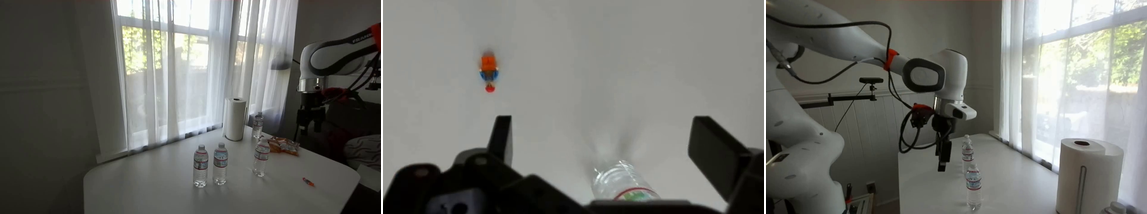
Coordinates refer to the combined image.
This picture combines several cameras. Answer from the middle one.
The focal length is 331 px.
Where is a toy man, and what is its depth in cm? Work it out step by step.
Location: (488, 71)
Endpoints: (488, 54), (488, 92)
Size in the image = 92 - 54 = 38 px
Physical size: about 4.7 cm
Distance = focal length * physical size / size in the image = 331 * 4.7 / 38 = 40.9 cm
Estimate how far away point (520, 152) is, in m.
0.44
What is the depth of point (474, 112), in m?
0.43
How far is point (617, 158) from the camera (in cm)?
44.4
